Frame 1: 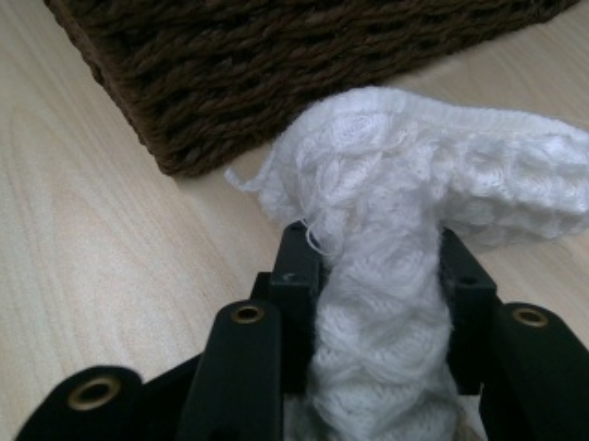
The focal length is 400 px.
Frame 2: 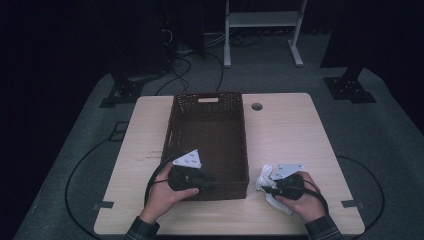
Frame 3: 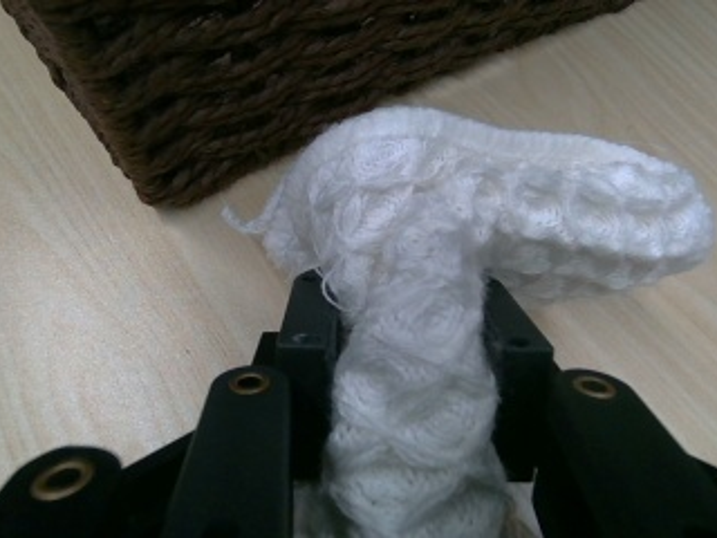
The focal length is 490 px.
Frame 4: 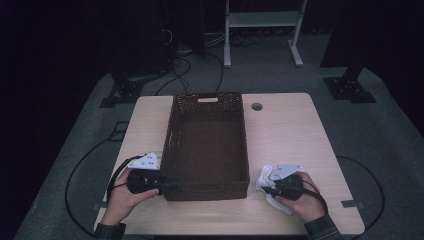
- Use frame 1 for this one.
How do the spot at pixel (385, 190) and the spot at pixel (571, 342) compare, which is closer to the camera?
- the spot at pixel (571, 342)
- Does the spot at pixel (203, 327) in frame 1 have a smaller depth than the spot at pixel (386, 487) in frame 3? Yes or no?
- no
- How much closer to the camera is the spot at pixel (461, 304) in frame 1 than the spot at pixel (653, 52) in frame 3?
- 12.1 centimeters
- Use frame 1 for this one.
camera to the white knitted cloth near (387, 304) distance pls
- 6.8 centimeters
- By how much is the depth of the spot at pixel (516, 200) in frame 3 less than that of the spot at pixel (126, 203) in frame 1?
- 6.1 centimeters
